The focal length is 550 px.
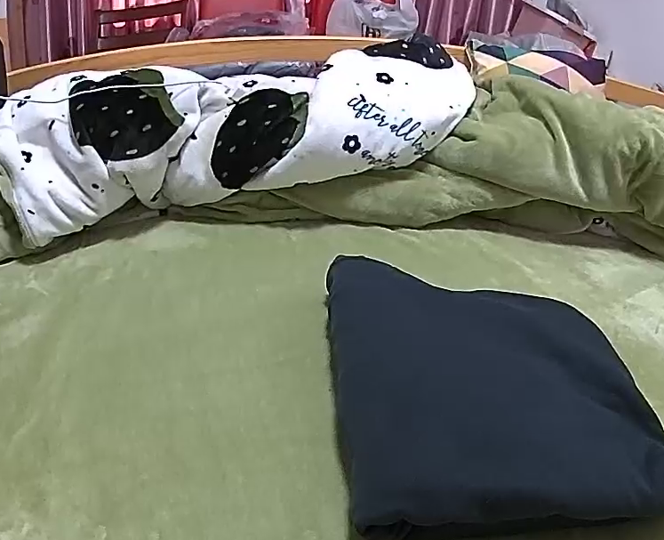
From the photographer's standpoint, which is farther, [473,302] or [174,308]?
[174,308]

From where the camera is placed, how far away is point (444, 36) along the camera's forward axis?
8.033ft

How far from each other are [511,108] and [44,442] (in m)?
0.808

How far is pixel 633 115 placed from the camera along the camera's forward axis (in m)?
0.752

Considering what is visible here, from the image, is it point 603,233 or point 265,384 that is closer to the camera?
point 265,384

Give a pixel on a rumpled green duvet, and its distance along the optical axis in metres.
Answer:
[578, 179], 0.773 metres

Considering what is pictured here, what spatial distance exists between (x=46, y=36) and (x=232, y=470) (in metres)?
2.459

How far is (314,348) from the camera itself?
1.733 ft

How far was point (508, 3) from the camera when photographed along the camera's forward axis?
93.78 inches

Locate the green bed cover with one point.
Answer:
(87, 427)

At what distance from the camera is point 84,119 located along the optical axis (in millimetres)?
699

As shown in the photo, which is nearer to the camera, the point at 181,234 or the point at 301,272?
the point at 301,272

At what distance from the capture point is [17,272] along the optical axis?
27.03 inches

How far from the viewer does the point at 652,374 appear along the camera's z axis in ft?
1.704

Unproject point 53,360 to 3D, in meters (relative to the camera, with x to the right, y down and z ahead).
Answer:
(-0.281, 0.077, 0.499)

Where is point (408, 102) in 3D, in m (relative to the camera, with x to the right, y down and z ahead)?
(0.107, -0.250, 0.776)

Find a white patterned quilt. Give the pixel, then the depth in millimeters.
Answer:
[222, 132], 772 millimeters

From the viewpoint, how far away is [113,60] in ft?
3.395

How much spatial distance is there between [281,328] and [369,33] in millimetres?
1626

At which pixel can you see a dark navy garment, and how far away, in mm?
[479, 400], 381 mm

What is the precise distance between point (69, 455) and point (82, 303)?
0.842ft
